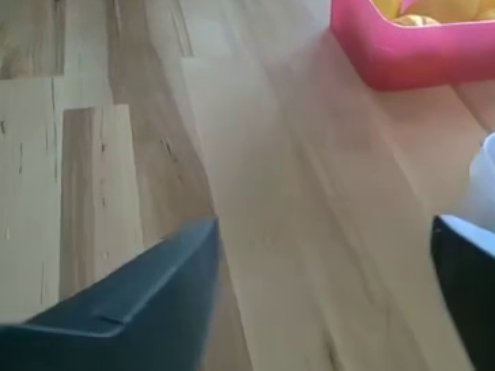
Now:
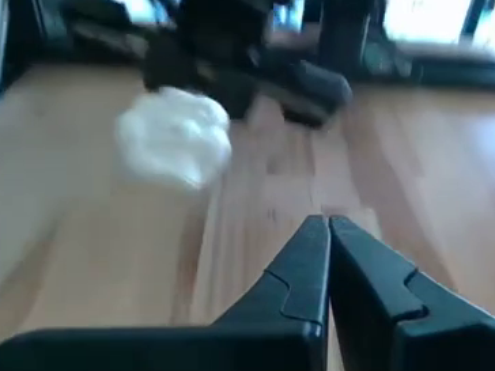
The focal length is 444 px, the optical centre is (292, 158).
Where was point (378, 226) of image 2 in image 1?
[130, 124]
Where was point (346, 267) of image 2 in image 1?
on the gripper
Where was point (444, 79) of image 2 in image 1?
out of view
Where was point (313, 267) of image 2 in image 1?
on the gripper
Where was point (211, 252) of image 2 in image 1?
out of view
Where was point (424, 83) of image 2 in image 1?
out of view
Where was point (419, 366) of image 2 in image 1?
on the gripper
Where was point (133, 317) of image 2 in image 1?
out of view
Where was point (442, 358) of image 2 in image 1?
on the gripper
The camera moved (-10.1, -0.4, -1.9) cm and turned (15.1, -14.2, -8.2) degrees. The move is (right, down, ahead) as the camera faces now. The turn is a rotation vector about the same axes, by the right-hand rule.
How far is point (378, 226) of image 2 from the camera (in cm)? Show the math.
Match in image 1: (130, 124)
Lens distortion: small
Corrected for the turn = (130, 124) rotated by (-15.1, 14.2, 8.2) degrees = (244, 227)
Shift in x = 244 - 378 = -134 px
Pixels from centre = 244 - 292 = -48 px
Depth = (focal length * move right - pixels from centre * move ahead) / shift = (444 * (-10.1) - (-48) * (-1.9)) / (-134) = (-4484.4 - 91.2) / (-134) = -4575.6 / (-134) = 34.1 cm
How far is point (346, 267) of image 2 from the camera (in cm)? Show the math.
Match in image 1: it moves with the camera, so can't triangulate
Estimated depth ~ 8.2 cm
